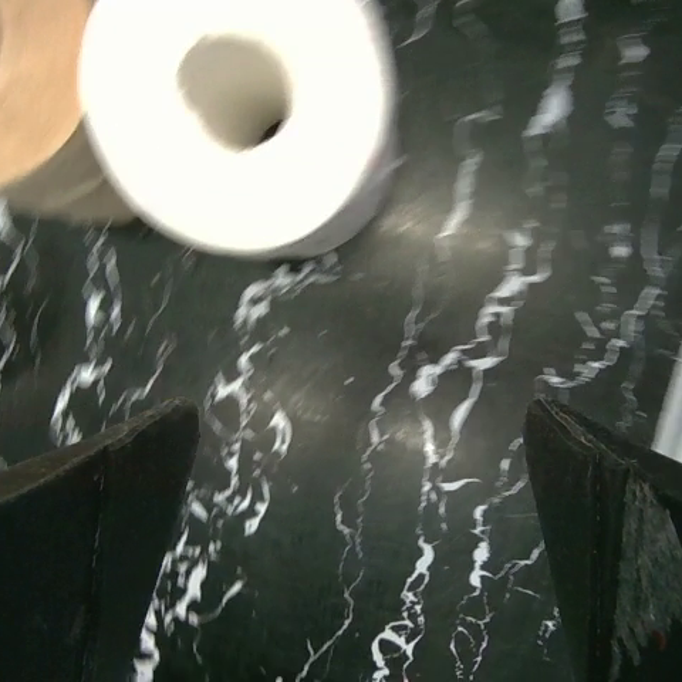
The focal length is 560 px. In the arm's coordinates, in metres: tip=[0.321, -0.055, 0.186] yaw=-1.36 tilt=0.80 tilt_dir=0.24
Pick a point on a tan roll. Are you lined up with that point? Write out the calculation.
Tan roll: pixel (12, 141)
Going straight down, the gripper lands at: (375, 352)
Error right in the picture: about -0.130 m
Error up in the picture: about 0.086 m
Picture right, in the arm's axes = (cos(yaw), sin(yaw)) = (cos(-1.36), sin(-1.36)) = (0.209, -0.978)
Picture up, in the arm's axes = (-sin(yaw), cos(yaw)) = (0.978, 0.209)
Move = error right * picture right + error up * picture up = -0.130 * (0.209, -0.978) + 0.086 * (0.978, 0.209) = (0.057, 0.145) m
Goal = tip + move = (0.321, -0.055) + (0.057, 0.145) = (0.378, 0.090) m
Length of the move = sqrt(0.057^2 + 0.145^2) = 0.156 m
Lined up (within 0.02 m)? 0.156 >= 0.02, so no
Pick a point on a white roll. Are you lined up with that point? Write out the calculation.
White roll: pixel (188, 81)
Going straight down, the gripper lands at: (375, 352)
Error right in the picture: about -0.063 m
Error up in the picture: about 0.106 m
Picture right, in the arm's axes = (cos(yaw), sin(yaw)) = (cos(-1.36), sin(-1.36)) = (0.209, -0.978)
Picture up, in the arm's axes = (-sin(yaw), cos(yaw)) = (0.978, 0.209)
Move = error right * picture right + error up * picture up = -0.063 * (0.209, -0.978) + 0.106 * (0.978, 0.209) = (0.091, 0.084) m
Goal = tip + move = (0.321, -0.055) + (0.091, 0.084) = (0.412, 0.029) m
Length of the move = sqrt(0.091^2 + 0.084^2) = 0.124 m
Lined up (within 0.02 m)? 0.124 >= 0.02, so no
